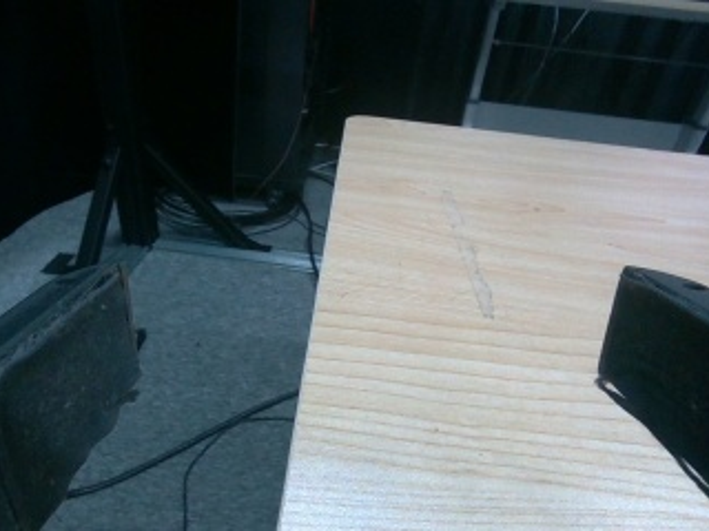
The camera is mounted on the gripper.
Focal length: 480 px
Comparing pixel (189,452) with pixel (171,313), the object at greater depth is pixel (171,313).
By my estimate, pixel (304,244) is 1.55 metres from the camera.
Pixel (397,388) is at a depth of 0.19 metres.
